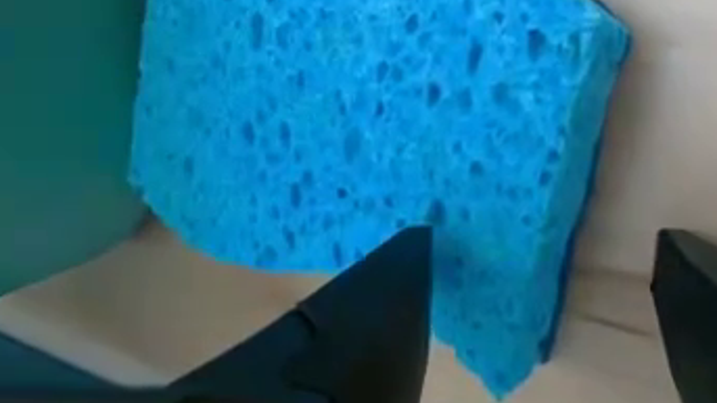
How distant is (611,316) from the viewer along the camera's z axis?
4.27 inches

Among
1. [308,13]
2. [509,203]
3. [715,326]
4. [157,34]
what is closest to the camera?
[715,326]

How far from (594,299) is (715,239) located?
0.023 m

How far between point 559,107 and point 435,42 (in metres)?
0.024

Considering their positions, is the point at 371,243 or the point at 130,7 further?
the point at 130,7

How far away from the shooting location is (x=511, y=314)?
0.347 ft

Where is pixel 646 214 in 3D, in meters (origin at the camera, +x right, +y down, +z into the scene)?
(0.045, 0.002, 0.101)

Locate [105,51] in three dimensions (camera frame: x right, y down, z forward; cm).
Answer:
(-5.4, -3.3, 15.6)

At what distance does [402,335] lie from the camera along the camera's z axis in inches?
3.30

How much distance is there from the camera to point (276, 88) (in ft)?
0.434

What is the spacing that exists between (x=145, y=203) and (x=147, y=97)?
0.032 meters

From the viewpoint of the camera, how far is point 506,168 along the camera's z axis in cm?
10.1

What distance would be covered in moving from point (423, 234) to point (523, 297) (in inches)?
0.74

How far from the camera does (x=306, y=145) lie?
0.424 feet

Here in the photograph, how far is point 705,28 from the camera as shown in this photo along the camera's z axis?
0.091 meters

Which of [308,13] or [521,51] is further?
[308,13]

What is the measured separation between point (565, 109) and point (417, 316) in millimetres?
35

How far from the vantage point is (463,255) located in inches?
4.32

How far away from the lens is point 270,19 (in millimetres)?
131

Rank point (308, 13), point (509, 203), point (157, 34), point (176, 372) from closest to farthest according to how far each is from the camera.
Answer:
point (509, 203) → point (308, 13) → point (157, 34) → point (176, 372)

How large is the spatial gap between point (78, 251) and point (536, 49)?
0.401ft

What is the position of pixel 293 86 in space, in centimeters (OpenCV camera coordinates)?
(-1.2, -2.2, 12.9)

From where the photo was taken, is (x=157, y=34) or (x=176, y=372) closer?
(x=157, y=34)
